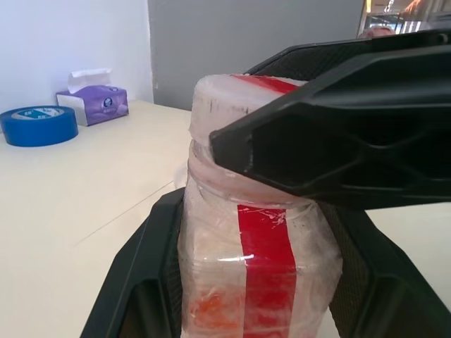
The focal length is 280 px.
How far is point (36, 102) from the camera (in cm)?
56.4
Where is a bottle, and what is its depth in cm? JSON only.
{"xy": [261, 262], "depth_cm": 6.0}
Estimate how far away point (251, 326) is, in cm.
6.7
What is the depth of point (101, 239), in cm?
27.8
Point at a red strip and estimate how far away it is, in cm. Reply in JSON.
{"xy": [265, 241], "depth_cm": 6.4}
